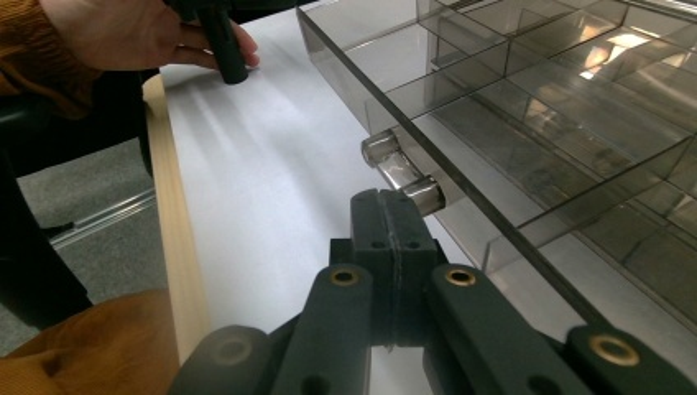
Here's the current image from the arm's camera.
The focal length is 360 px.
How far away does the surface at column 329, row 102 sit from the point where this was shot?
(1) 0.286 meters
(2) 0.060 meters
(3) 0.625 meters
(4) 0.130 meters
1
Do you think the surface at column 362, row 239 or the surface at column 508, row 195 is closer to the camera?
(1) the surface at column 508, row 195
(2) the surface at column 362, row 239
2
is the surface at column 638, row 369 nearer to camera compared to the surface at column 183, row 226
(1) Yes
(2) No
1
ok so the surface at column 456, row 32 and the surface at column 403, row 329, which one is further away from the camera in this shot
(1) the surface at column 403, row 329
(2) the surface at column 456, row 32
2
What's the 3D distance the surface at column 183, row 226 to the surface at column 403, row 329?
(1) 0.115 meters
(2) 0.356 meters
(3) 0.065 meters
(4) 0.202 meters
4
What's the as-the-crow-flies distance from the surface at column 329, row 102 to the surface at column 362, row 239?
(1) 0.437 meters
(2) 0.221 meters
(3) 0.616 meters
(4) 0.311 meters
2
